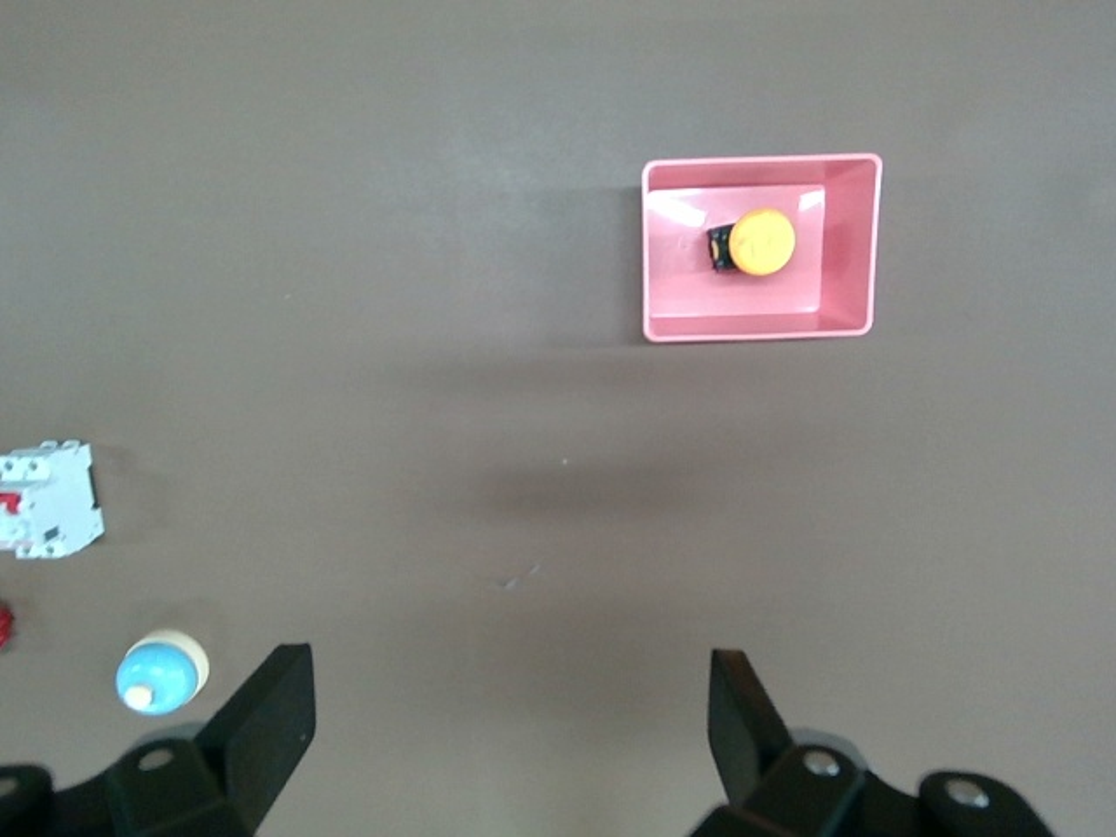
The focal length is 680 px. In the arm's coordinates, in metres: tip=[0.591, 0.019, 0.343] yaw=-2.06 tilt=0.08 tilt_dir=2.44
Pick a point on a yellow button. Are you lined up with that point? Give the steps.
Yellow button: pixel (761, 239)
Where the gripper would land: (551, 411)
Gap right in the image ≈ 0.129 m
Gap up in the image ≈ 0.118 m
Image right, in the arm's axes = (cos(yaw), sin(yaw)) = (cos(-2.06), sin(-2.06)) = (-0.470, -0.883)
Image up, in the arm's axes = (-sin(yaw), cos(yaw)) = (0.883, -0.470)
Move = gap right × image right + gap up × image up = 0.129 × (-0.470, -0.883) + 0.118 × (0.883, -0.470) = (0.044, -0.169) m
New position = tip + move = (0.591, 0.019) + (0.044, -0.169) = (0.635, -0.150) m
Length of the move = √(0.044² + (-0.169)²) = 0.175 m
Lined up (within 0.02 m)? 0.175 ≥ 0.02, so no
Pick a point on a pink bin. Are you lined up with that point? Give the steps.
Pink bin: pixel (820, 297)
Where the gripper would land: (551, 411)
Gap right in the image ≈ 0.196 m
Gap up in the image ≈ 0.084 m
Image right, in the arm's axes = (cos(yaw), sin(yaw)) = (cos(-2.06), sin(-2.06)) = (-0.470, -0.883)
Image up, in the arm's axes = (-sin(yaw), cos(yaw)) = (0.883, -0.470)
Move = gap right × image right + gap up × image up = 0.196 × (-0.470, -0.883) + 0.084 × (0.883, -0.470) = (-0.018, -0.213) m
New position = tip + move = (0.591, 0.019) + (-0.018, -0.213) = (0.573, -0.194) m
Length of the move = √((-0.018)² + (-0.213)²) = 0.214 m
Lined up (within 0.02 m)? 0.214 ≥ 0.02, so no
